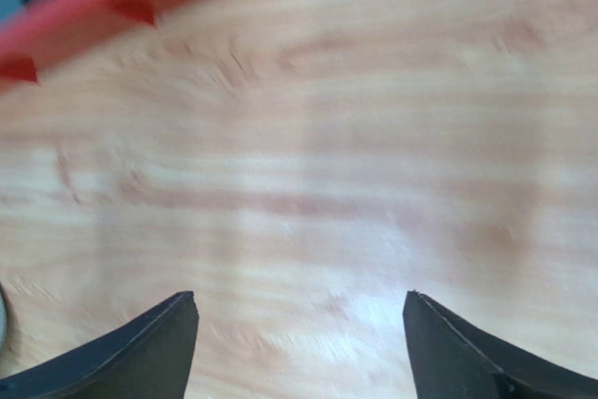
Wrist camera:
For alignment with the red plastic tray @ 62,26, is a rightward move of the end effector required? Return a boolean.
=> False
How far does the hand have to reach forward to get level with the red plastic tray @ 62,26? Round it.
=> 0.22 m
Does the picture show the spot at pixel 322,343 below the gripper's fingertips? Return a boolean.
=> True
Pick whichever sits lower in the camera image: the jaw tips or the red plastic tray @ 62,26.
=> The jaw tips
